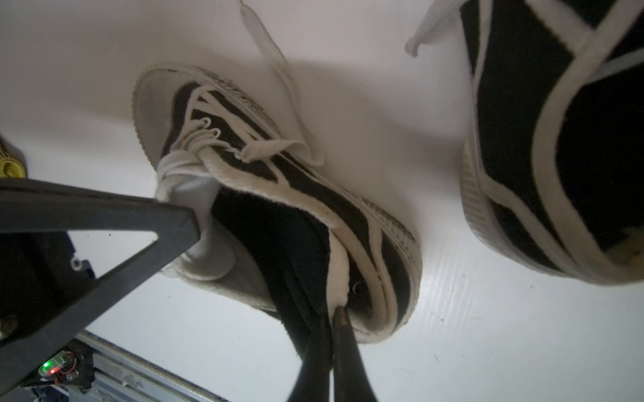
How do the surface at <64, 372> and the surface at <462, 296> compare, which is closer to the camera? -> surface at <462, 296>
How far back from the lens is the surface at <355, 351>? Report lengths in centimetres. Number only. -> 7.1
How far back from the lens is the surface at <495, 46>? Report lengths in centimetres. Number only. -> 9.3
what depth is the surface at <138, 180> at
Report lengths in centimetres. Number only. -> 22.5
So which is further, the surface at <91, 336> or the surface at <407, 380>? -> surface at <91, 336>
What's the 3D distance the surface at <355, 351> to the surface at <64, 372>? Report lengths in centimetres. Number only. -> 45.7
